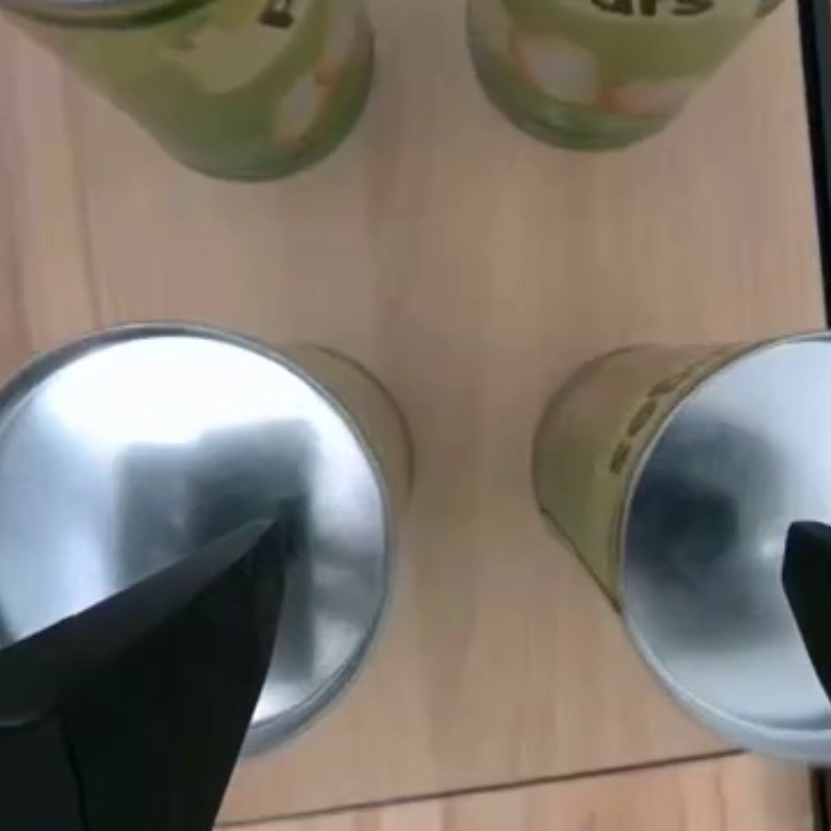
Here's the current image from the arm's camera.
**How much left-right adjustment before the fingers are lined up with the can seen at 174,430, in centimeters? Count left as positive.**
+5.5

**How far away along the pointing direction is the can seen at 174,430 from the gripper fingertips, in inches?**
0.3

